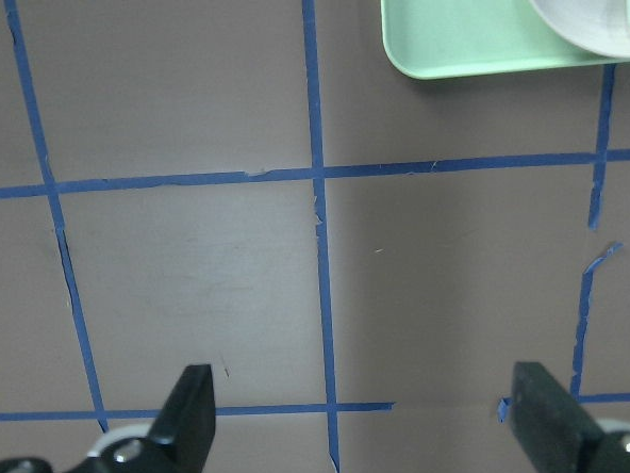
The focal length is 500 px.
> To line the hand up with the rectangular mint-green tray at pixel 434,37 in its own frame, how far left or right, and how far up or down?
Shift 69 mm right and 158 mm up.
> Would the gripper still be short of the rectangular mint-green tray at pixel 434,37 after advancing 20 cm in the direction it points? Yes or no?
yes
